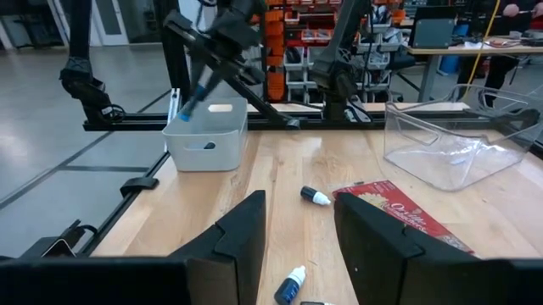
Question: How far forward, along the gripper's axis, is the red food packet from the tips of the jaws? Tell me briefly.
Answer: Still 27.7 centimetres.

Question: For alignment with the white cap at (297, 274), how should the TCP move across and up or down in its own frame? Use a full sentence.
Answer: The gripper should go 1.6 centimetres to the right and 17.4 centimetres down.

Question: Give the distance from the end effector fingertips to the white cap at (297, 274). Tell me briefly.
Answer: Something like 22.3 centimetres.

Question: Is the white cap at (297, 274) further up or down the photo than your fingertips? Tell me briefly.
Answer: The white cap at (297, 274) is further down in the photo.

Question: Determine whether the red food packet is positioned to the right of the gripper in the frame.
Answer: yes

